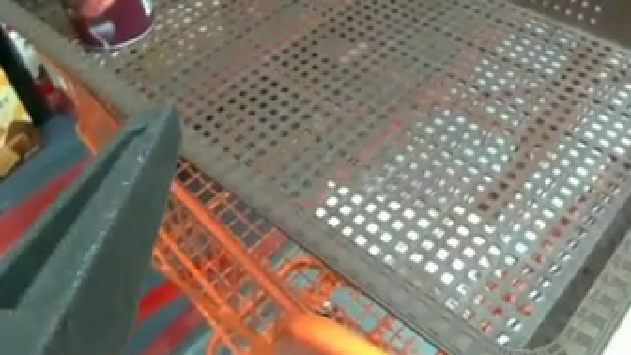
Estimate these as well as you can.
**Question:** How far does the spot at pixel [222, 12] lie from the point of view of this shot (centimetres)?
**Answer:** Approximately 52.5 cm.

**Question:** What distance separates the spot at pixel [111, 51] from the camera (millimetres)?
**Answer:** Depth: 499 mm.

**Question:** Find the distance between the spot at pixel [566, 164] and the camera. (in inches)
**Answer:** I'd say 15.5 in.

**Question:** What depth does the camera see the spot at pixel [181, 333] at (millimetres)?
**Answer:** About 1073 mm from the camera.

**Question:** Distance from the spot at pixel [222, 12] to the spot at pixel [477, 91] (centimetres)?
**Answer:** My estimate is 22.7 cm.

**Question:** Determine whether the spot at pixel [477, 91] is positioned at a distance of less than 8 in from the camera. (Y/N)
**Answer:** N.

